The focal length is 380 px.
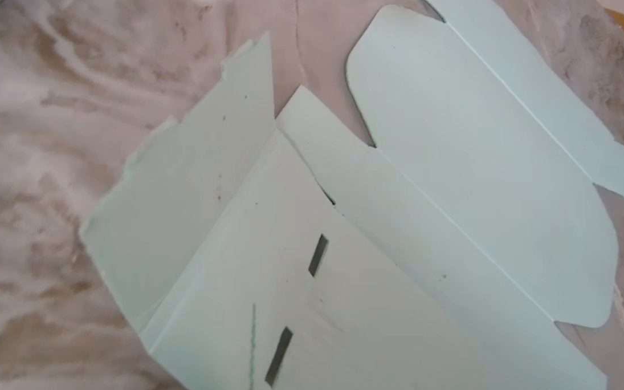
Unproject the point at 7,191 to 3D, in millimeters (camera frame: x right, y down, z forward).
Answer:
(-108, -1, 120)

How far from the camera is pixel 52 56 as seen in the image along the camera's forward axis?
0.452ft

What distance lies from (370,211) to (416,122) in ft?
0.193

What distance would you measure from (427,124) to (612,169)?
0.533ft

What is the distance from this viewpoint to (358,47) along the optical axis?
0.214m

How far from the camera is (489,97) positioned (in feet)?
0.835

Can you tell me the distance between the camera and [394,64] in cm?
22.3

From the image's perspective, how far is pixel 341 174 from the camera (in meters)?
0.188

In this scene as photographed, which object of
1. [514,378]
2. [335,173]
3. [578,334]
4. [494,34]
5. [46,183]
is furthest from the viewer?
[494,34]

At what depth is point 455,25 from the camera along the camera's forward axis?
0.837ft

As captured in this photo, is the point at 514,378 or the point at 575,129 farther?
the point at 575,129

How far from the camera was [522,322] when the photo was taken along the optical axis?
0.735 ft

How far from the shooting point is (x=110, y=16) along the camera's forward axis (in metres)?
0.153

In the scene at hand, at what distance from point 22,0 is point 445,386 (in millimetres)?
241

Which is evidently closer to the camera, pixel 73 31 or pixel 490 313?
pixel 73 31

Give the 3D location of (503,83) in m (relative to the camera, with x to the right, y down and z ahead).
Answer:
(0.115, -0.064, 0.265)

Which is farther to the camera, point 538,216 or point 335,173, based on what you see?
point 538,216

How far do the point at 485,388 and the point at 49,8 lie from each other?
9.96 inches

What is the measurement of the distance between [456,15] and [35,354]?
276 millimetres

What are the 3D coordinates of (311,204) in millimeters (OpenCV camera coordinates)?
(-2, 4, 175)

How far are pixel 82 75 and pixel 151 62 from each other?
1.11 inches

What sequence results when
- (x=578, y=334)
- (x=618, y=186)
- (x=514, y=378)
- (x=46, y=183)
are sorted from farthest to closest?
(x=618, y=186) > (x=578, y=334) > (x=514, y=378) > (x=46, y=183)

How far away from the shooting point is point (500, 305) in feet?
0.720
